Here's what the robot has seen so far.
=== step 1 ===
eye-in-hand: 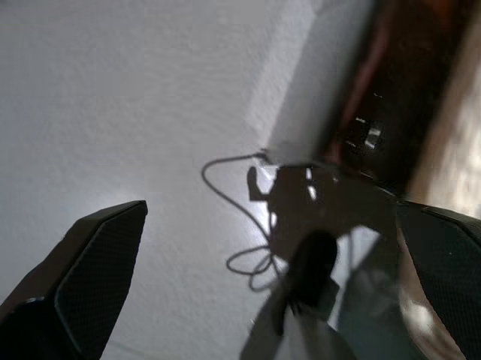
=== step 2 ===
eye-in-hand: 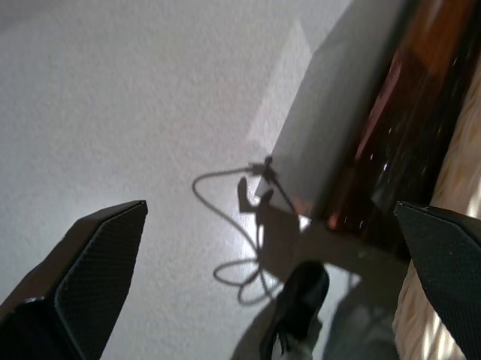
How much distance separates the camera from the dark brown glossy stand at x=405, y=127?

0.16 m

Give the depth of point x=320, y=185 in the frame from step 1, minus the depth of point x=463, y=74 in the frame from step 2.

0.34 m

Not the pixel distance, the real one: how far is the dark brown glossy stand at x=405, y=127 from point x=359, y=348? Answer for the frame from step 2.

0.46 m

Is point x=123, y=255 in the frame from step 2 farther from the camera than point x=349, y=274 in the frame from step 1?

no

